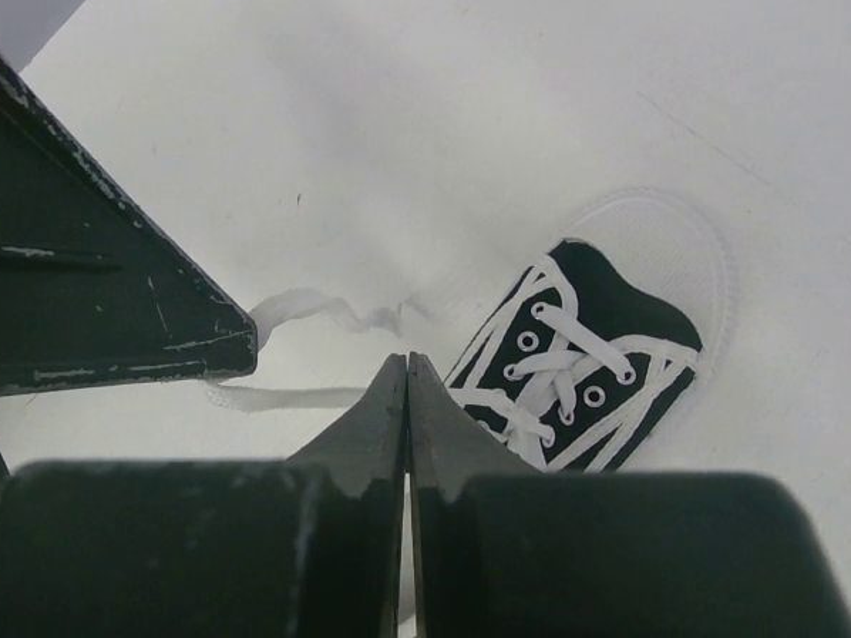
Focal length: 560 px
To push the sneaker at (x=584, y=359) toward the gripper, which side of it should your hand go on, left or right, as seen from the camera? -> right
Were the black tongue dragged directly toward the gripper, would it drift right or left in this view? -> left
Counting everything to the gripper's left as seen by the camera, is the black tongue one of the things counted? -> no
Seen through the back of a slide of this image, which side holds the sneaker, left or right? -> left
